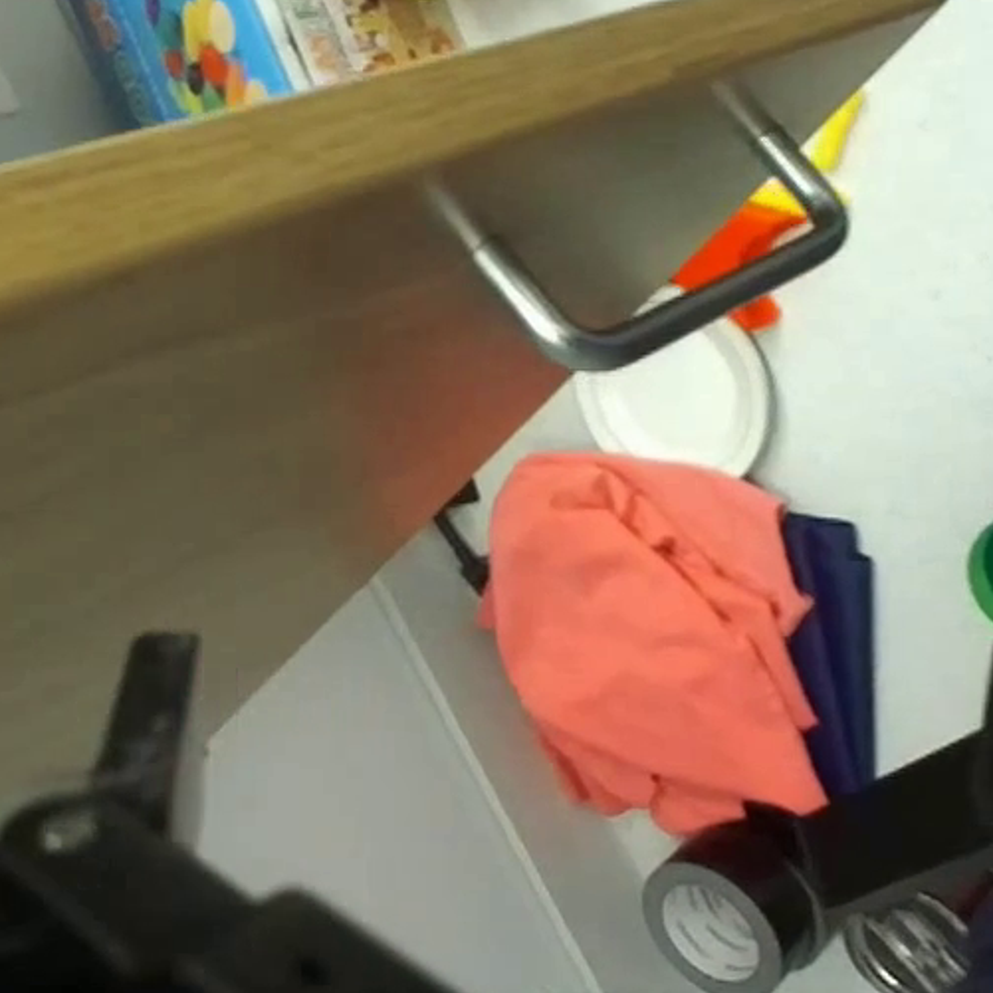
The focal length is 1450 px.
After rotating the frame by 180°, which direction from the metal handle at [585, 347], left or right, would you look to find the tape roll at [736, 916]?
left

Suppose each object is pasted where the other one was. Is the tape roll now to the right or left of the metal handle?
left

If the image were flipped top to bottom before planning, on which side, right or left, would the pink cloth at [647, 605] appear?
right

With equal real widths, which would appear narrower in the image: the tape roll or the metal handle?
the tape roll

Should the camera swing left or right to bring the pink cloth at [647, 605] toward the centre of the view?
right

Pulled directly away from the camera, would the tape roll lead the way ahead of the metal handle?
yes

